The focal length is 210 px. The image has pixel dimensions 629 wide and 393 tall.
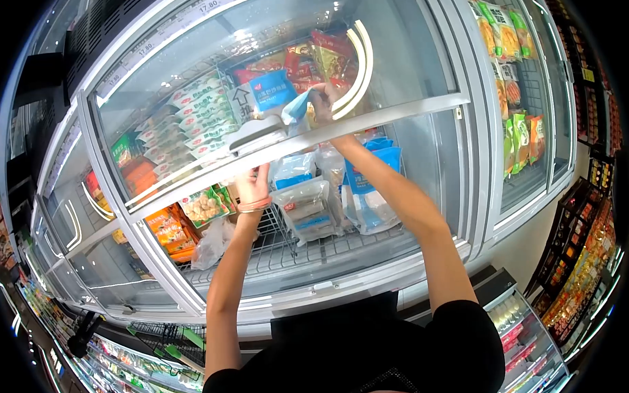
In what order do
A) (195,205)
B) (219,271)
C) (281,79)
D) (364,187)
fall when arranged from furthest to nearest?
(195,205) > (281,79) > (364,187) > (219,271)

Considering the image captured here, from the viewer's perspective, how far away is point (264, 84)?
555 mm

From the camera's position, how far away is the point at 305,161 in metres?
0.665

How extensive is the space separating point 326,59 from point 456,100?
42.0 cm

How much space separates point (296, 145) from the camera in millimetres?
280

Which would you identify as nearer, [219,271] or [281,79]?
[219,271]

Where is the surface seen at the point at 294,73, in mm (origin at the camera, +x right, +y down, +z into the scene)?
(-59, -382, 569)

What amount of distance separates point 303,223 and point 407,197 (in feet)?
1.378

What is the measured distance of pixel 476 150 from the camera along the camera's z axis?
0.292 m

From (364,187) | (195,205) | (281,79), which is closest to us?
(364,187)

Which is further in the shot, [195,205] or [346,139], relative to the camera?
[195,205]

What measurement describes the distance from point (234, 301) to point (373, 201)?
415mm

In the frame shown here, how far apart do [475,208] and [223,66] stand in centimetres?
76.5

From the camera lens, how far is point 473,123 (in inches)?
10.73

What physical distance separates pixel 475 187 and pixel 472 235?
4.67 inches

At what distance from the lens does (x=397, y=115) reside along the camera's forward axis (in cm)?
26.2

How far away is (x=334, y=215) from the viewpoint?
67.0cm

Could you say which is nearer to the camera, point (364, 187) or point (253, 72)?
point (364, 187)

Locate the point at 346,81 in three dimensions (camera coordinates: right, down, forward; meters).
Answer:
(0.097, -0.345, 0.557)

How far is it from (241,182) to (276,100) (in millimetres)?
337

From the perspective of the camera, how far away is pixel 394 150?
1.506 ft

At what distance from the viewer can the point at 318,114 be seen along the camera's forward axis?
13.31 inches

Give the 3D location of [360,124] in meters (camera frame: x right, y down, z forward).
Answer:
(0.062, -0.096, 0.265)
